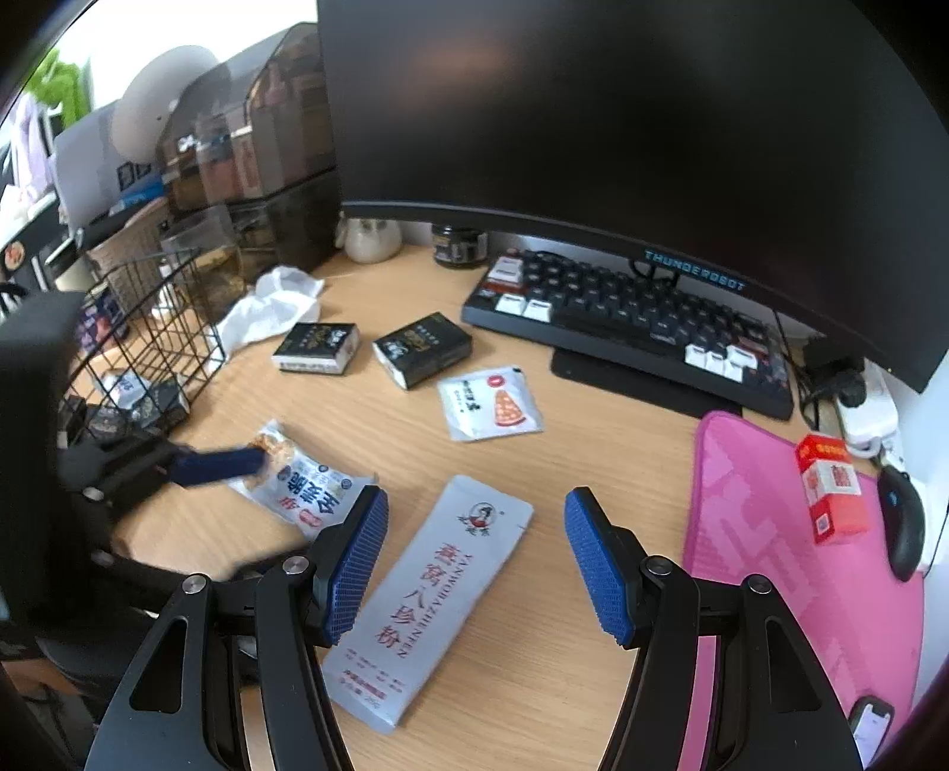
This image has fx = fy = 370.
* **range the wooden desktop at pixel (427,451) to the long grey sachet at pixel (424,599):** 9.6 centimetres
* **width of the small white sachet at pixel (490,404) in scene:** 6.3 centimetres
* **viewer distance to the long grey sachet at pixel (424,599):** 16.0 centimetres
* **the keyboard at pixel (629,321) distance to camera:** 28.3 centimetres
